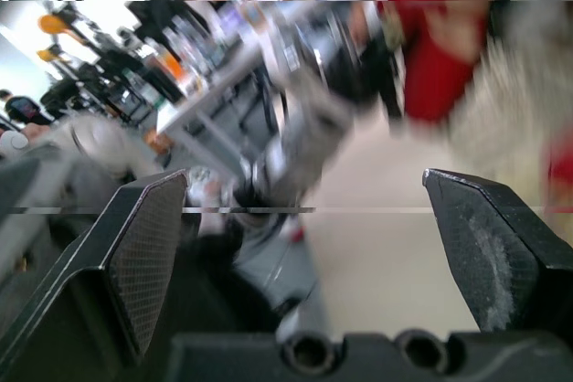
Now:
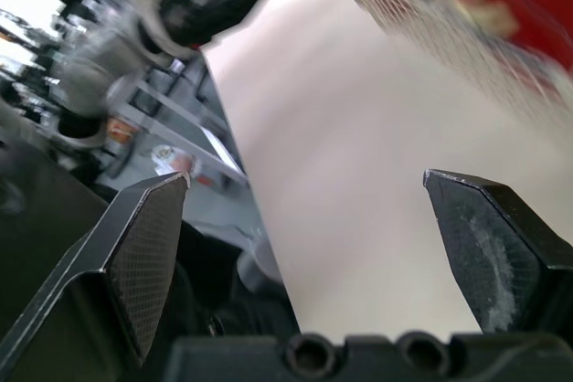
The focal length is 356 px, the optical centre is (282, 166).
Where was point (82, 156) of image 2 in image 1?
hidden
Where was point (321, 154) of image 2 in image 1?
[391, 268]
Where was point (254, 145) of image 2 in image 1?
[325, 234]
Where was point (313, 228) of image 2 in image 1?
hidden
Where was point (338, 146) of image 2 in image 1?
[409, 267]
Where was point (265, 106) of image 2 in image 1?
[339, 199]
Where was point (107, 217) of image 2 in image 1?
on the gripper
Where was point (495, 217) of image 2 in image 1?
on the gripper
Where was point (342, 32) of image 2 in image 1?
[422, 154]
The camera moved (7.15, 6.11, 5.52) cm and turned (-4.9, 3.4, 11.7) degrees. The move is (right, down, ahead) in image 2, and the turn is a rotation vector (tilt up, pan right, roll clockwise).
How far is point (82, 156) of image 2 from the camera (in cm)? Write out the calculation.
Match in image 1: hidden, so can't triangulate
Estimated depth ≈ 40.9 cm
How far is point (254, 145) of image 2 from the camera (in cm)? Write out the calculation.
Match in image 1: (325, 234)
Lens distortion: small
Corrected for the turn = (325, 234) rotated by (4.9, -3.4, -11.7) degrees = (313, 195)
Shift in x = 313 - 254 = 59 px
Pixels from centre = 313 - 282 = 31 px
Depth = (focal length · move right - pixels from centre · move ahead) / shift = (356 · 7.15 - 31 · 5.52) / 59 = (2545.4 - 171.12) / 59 = 2374.28 / 59 = 40.2 cm
